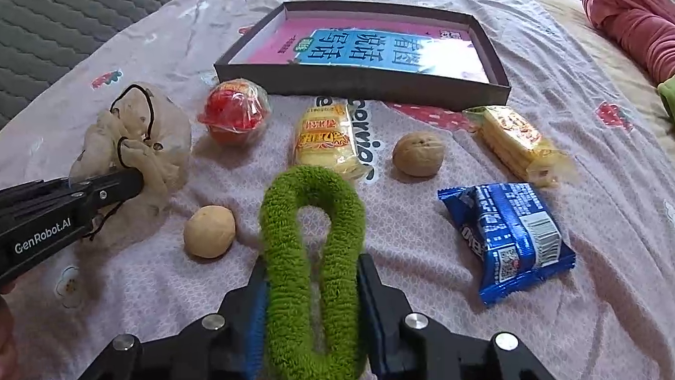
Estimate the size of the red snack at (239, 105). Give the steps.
Physical span ≈ 5.2 cm
Edge pixels: (219, 143), (252, 82)
Span in pixels = √((252 - 219)² + (143 - 82)²) = 69 px
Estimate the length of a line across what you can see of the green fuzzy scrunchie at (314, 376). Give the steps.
Physical span ≈ 3.0 cm
Edge pixels: (269, 283), (356, 283)
Span in pixels = 356 - 269 = 87 px
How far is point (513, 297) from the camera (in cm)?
12.8
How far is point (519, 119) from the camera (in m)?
0.201
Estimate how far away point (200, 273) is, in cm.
16.0
